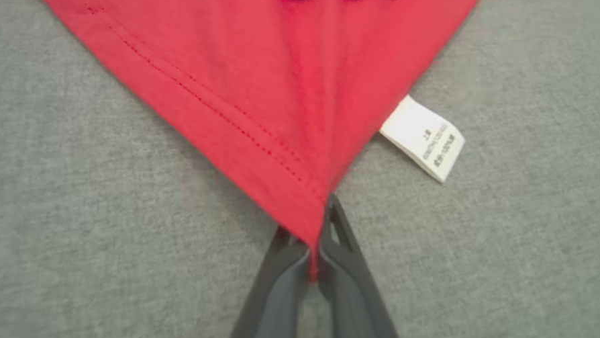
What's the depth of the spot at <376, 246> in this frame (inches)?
About 4.2 inches from the camera.

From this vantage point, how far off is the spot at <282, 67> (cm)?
13.5 centimetres from the camera.

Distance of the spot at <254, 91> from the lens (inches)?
Roughly 5.0 inches.

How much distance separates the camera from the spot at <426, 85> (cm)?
15.0 centimetres or so.

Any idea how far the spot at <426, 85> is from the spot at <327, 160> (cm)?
It's about 6.8 centimetres.

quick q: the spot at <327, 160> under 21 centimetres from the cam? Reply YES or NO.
YES.

